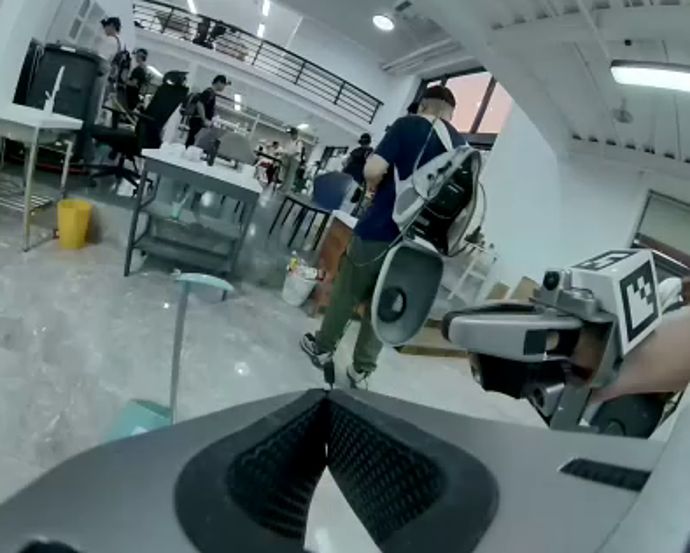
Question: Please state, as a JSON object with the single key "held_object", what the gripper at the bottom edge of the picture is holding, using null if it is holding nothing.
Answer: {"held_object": null}

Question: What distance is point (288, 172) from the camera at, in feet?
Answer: 16.1ft

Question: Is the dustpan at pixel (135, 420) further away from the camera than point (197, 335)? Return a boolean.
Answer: false

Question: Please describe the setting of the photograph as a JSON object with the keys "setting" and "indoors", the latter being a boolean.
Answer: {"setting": "large workshop or laboratory space", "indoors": true}

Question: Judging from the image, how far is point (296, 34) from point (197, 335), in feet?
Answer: 26.1ft

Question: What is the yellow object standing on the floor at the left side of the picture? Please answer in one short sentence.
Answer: It is a yellow bin.

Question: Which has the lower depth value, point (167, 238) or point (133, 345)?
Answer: point (133, 345)

